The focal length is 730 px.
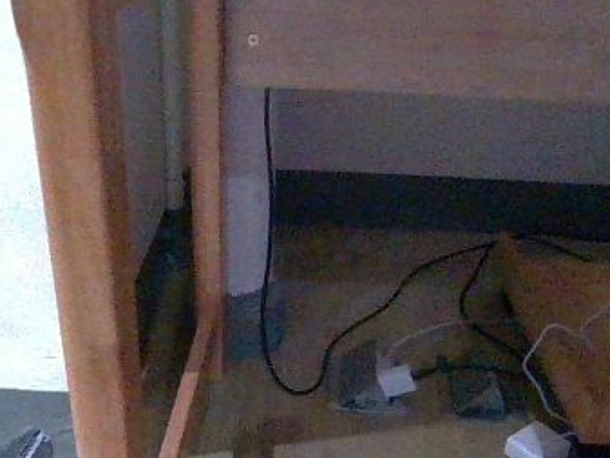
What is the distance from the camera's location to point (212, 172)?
2.802 feet

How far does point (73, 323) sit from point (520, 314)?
872mm

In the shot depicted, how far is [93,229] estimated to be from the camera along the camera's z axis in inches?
14.88

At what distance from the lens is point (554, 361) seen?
3.131ft

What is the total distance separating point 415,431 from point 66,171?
76.5cm

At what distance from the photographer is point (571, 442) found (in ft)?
3.145

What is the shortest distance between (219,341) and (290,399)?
6.10 inches

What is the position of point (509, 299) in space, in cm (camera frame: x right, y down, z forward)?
(35.4, 12.4, 126.2)

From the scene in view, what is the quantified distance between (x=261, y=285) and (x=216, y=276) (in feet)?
0.265

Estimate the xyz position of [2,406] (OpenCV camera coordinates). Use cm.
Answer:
(-33.4, 19.5, 76.7)

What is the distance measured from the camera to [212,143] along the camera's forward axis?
0.839 m

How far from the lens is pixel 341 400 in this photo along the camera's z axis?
104.0 centimetres

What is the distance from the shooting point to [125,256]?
0.415 metres

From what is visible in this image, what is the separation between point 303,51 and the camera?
80.3cm

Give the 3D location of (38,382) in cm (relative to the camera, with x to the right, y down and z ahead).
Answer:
(-28.9, 16.6, 76.0)

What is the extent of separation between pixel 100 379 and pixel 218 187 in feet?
1.515

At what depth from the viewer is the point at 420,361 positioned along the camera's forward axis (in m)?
1.138

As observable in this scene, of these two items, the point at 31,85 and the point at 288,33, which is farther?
the point at 288,33

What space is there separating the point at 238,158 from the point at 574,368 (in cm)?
49.2

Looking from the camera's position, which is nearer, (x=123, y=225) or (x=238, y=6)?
(x=123, y=225)
